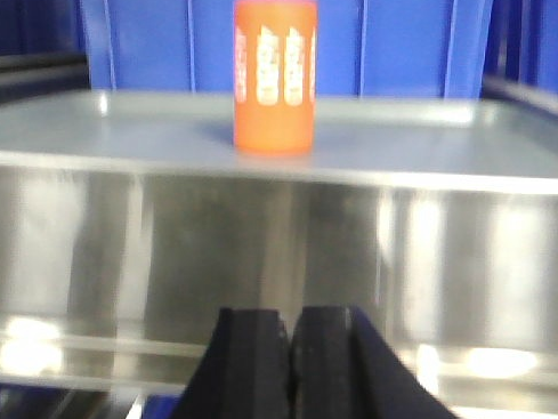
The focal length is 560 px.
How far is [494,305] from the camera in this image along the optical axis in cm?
22.3

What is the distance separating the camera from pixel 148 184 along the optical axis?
0.23m

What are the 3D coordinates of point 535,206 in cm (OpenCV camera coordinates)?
(9.8, -0.1, 21.5)

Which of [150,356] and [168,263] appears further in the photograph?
[150,356]

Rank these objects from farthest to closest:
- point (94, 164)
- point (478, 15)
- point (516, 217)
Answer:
1. point (478, 15)
2. point (94, 164)
3. point (516, 217)

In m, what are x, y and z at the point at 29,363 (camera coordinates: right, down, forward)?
(-0.112, 0.069, 0.258)

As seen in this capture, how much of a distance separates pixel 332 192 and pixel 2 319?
14.9 centimetres

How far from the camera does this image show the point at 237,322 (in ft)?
0.35

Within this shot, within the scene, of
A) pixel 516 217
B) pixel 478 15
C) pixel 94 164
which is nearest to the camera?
pixel 516 217

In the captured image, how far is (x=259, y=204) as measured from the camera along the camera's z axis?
22.6cm

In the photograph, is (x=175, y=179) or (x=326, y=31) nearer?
(x=175, y=179)

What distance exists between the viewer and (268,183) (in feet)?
0.74

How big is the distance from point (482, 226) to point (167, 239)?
123 mm

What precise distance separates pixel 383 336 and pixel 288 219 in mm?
68

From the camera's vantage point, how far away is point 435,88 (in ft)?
1.48

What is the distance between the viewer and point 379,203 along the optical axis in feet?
0.73

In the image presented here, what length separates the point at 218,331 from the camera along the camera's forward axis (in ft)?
0.35

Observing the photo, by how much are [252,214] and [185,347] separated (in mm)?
71

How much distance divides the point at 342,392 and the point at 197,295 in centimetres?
14.8

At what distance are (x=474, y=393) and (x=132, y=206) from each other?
151mm

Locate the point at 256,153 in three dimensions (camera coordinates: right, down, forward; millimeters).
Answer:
(-13, -31, 309)

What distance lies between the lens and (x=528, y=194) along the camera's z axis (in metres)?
0.21

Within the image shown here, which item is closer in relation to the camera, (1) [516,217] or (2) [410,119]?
(1) [516,217]
